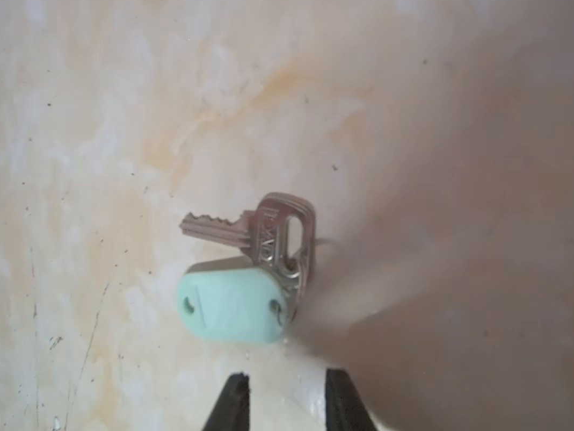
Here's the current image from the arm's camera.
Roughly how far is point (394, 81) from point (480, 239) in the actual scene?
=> Estimated: 4.0 centimetres.
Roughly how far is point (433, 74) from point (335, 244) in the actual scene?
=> Estimated: 4.7 centimetres.
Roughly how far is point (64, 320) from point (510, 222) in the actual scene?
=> Estimated: 19.8 centimetres.
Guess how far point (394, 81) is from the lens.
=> I'd estimate 8.7 centimetres.
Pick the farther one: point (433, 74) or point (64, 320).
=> Point (64, 320) is further.
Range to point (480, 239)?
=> It's roughly 8.2 centimetres from the lens.
